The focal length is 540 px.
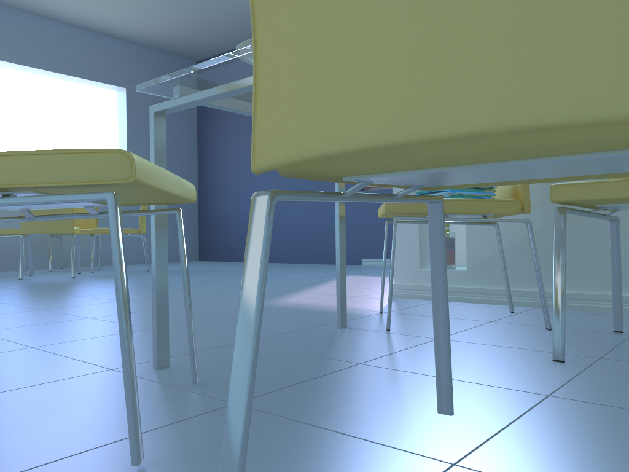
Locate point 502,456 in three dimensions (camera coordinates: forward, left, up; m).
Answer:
(0.67, -0.23, -0.27)

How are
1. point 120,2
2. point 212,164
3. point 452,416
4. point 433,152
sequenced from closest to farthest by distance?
point 433,152 < point 452,416 < point 120,2 < point 212,164

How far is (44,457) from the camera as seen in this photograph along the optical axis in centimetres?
68

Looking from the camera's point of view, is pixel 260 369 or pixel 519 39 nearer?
pixel 519 39

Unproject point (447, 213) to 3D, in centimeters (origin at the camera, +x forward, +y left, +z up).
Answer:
(155, -38, 6)

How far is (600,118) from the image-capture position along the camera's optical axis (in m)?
0.31

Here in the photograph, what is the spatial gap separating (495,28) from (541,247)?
1.83 metres

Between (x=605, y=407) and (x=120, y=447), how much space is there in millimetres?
722

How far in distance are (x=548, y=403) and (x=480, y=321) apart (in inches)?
33.5

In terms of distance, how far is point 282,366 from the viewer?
115cm

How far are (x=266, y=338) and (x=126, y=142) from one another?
519cm

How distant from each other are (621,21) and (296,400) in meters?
0.75

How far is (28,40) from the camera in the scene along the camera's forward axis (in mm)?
5308

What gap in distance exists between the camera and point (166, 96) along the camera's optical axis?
1.17m

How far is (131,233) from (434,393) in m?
4.18

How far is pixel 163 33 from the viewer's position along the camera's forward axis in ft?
19.3

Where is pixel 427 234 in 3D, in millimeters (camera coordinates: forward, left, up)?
(2400, -497, 7)

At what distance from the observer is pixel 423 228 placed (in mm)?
2375

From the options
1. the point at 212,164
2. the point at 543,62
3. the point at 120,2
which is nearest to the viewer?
the point at 543,62

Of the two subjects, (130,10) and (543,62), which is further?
(130,10)

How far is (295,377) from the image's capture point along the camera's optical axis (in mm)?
1063

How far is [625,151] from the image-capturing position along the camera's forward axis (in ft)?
1.29

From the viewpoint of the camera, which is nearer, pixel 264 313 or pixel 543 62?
pixel 543 62
